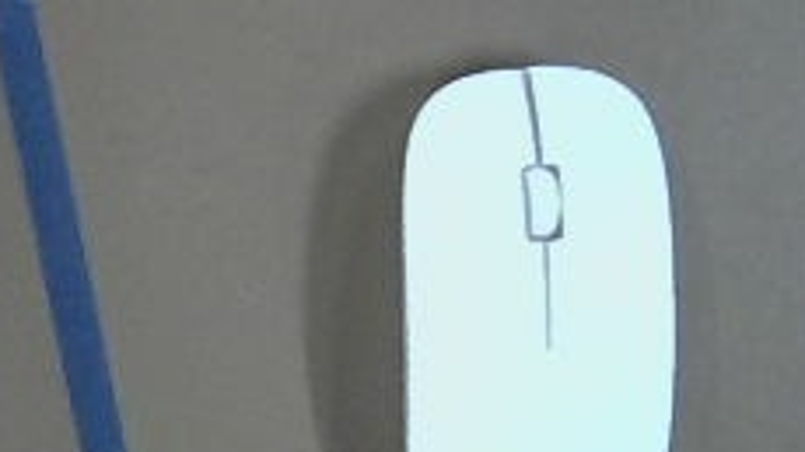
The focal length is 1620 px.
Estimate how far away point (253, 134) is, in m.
0.339
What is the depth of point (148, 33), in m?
0.333
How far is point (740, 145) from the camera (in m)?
0.353
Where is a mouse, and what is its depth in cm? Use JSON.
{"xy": [537, 190], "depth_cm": 33.6}
